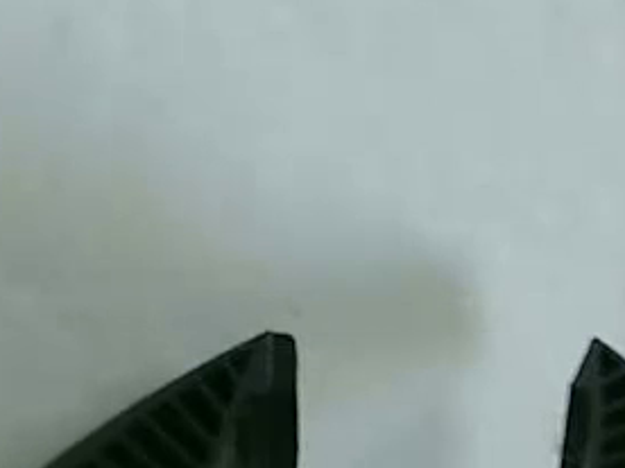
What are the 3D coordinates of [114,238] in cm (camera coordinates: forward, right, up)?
(14.0, -2.7, -0.1)

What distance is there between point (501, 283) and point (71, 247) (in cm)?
6.0

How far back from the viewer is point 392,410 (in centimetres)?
14.3

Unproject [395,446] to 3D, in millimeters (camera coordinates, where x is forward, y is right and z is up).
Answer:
(143, 12, -30)

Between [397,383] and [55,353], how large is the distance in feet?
0.154

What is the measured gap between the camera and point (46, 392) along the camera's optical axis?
13.8 centimetres

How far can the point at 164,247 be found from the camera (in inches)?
5.52

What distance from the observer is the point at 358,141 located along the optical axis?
0.143 metres

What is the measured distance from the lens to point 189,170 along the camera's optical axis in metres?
0.141

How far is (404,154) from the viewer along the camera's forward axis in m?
0.144

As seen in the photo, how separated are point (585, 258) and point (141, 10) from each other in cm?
7.2

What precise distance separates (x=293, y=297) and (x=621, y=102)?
0.056 m

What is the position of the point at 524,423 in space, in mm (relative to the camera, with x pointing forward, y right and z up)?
(145, 30, -27)

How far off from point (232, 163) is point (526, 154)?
4.2cm

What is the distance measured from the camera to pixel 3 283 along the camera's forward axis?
0.138 meters

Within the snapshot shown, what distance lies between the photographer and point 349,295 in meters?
0.143

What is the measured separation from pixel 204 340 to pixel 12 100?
0.041m

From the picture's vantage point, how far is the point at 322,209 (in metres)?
0.143
